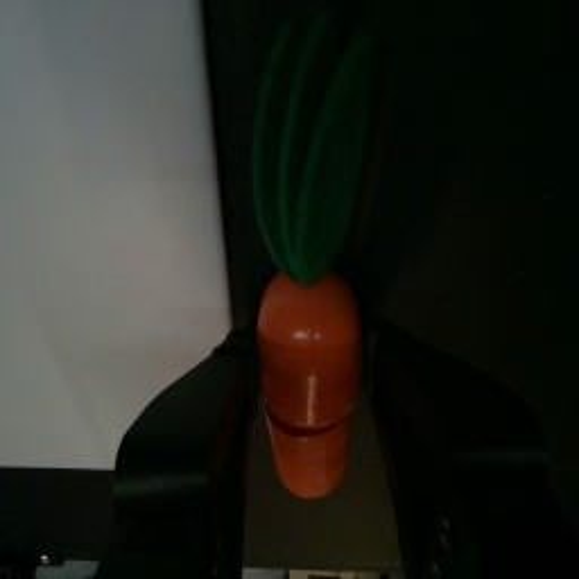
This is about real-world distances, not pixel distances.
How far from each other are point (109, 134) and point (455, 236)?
106 millimetres

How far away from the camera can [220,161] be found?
10.2cm

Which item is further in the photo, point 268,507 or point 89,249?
point 268,507

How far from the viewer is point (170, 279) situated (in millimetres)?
122

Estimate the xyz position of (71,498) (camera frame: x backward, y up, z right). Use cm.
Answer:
(-20.1, -9.0, -12.6)

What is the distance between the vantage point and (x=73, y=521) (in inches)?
8.42

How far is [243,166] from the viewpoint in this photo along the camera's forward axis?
103 millimetres

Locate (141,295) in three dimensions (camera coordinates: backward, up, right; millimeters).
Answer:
(-126, -2, -53)

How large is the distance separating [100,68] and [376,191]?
8.0 centimetres

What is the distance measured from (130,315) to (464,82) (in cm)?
12.1

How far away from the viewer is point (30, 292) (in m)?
0.13

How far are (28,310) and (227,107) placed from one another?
3.96 inches

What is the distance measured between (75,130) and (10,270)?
2.15 inches

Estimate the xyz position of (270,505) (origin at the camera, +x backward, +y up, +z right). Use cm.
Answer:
(-19.2, -8.9, -1.1)

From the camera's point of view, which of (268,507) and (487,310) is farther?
(268,507)

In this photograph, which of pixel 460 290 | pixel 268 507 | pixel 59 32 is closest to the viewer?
pixel 59 32

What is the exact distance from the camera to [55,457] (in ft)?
0.59

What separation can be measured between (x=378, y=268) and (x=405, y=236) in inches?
0.47

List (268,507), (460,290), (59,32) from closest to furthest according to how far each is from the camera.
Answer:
1. (59,32)
2. (460,290)
3. (268,507)

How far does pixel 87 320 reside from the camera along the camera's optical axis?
13.4cm

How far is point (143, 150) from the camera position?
101 mm

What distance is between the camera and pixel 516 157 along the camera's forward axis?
9.9 cm
